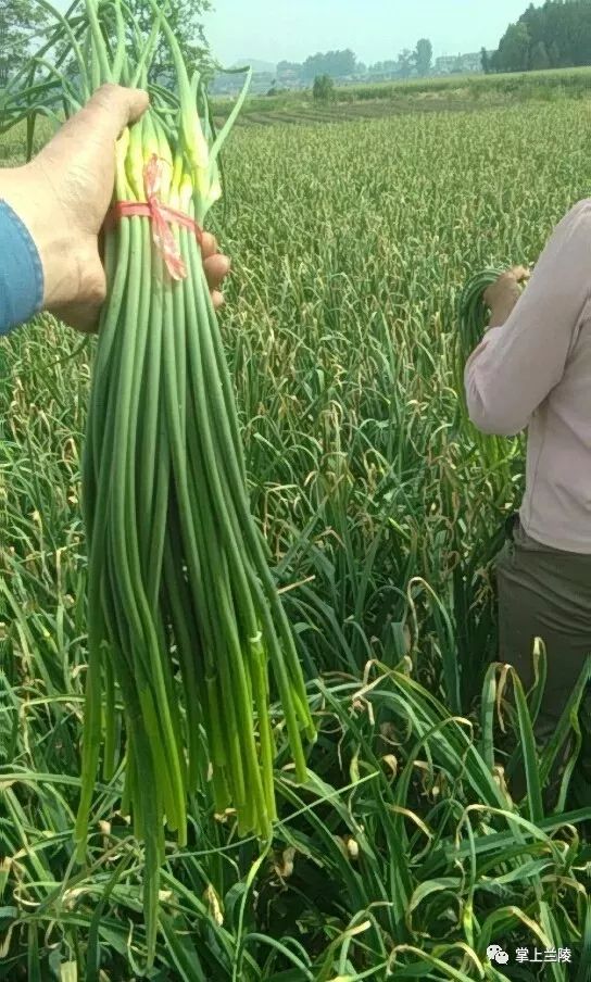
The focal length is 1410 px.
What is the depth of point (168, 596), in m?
1.079
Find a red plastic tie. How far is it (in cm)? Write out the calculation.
Pixel: (158, 218)
Edges: (143, 168), (186, 276)
Apparent size = √((186 - 143)² + (276 - 168)²) = 116 px
Real size ≈ 8.5 cm
Distance from the camera = focal length · real size / apparent size = 1410 · 8.5 / 116 = 103.3 cm
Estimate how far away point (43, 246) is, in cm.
106.4
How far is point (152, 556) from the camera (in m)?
1.030
